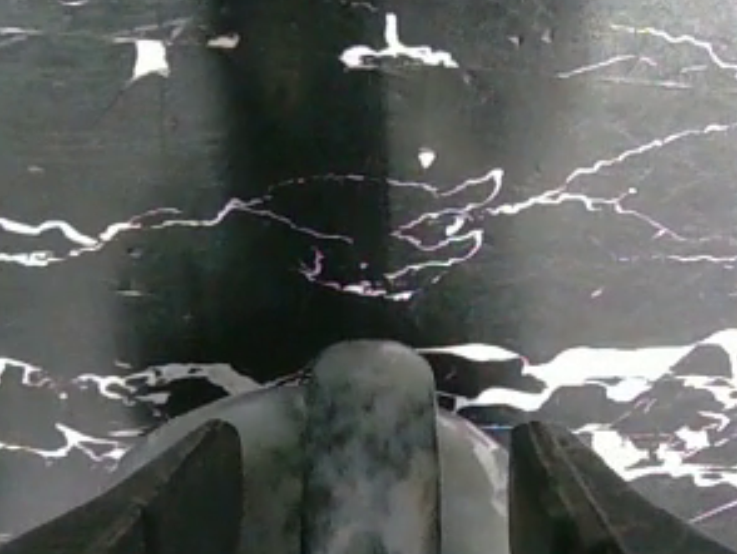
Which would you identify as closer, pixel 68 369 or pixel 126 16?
pixel 126 16

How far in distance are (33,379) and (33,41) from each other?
0.076 meters

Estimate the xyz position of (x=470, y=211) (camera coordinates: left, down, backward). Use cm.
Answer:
(-1.7, -1.1, -16.1)

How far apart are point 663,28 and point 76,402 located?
0.130 m

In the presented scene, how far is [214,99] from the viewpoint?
0.477 feet

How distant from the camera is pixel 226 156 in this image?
0.153m

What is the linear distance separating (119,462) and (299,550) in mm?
80

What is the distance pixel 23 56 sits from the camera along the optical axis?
0.459 feet

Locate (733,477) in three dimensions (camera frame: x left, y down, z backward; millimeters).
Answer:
(-84, 46, -221)

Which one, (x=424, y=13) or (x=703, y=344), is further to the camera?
(x=703, y=344)

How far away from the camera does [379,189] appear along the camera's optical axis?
0.158 m

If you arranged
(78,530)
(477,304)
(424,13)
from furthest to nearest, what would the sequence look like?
(477,304), (424,13), (78,530)

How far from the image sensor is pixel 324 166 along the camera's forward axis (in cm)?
15.4

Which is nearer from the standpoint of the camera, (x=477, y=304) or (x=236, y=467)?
(x=236, y=467)

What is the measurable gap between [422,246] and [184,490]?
6.9cm

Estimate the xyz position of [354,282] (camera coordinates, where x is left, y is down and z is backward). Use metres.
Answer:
(0.002, 0.001, -0.173)

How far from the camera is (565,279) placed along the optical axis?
6.81 inches

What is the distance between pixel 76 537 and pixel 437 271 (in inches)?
3.54

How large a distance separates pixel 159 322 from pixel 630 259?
84mm

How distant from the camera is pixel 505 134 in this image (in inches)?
5.90

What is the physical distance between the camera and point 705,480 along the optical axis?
0.222m

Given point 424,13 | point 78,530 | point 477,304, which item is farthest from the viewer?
point 477,304

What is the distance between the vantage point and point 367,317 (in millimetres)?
180
